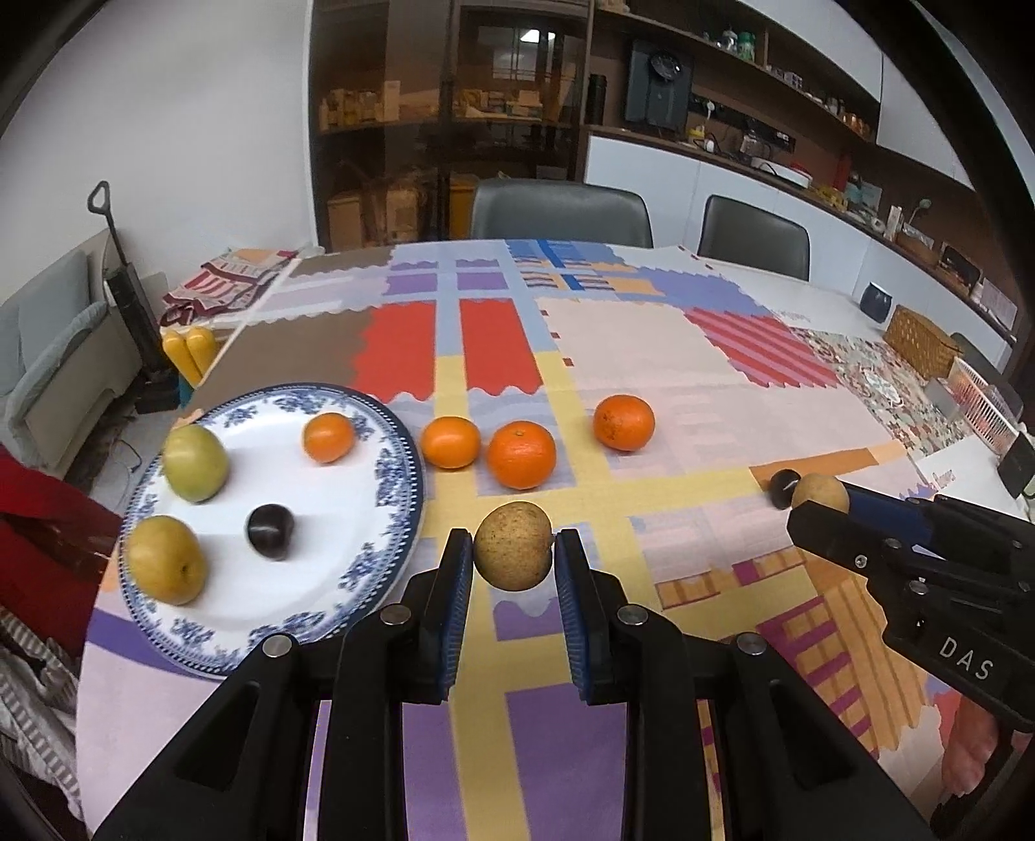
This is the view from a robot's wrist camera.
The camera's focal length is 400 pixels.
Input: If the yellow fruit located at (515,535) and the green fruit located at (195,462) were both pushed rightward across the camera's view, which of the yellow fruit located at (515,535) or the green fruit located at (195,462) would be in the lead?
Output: the yellow fruit
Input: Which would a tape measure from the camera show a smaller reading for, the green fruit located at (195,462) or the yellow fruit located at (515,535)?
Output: the yellow fruit
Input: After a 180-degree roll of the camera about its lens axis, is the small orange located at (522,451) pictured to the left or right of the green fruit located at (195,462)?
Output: left
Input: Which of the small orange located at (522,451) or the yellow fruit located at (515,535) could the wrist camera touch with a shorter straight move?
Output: the yellow fruit
